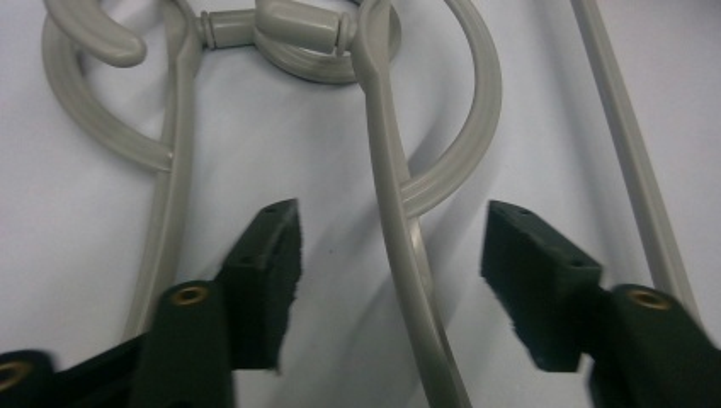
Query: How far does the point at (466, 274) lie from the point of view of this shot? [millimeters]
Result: 124mm or so.
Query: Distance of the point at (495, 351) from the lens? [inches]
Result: 4.5in from the camera.
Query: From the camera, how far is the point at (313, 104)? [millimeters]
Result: 146mm, roughly.
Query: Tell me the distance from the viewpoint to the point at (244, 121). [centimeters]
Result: That's 13.9cm.
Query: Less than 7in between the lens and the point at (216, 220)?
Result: Yes
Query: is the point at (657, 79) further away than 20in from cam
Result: No
